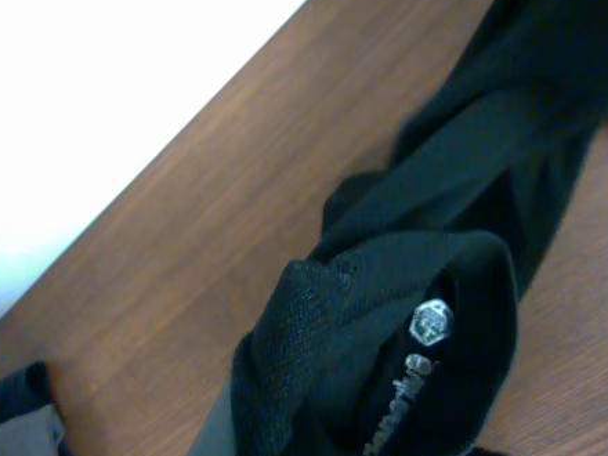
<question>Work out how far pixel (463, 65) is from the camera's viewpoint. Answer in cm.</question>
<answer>34 centimetres</answer>
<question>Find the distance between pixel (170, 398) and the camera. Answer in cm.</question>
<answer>40 centimetres</answer>
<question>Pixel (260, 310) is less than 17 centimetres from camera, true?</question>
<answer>no</answer>
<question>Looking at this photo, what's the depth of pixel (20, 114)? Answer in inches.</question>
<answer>13 inches</answer>
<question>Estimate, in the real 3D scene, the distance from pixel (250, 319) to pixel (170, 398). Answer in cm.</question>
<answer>11 centimetres</answer>
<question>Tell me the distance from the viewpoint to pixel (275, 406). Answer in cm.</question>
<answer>7 centimetres</answer>
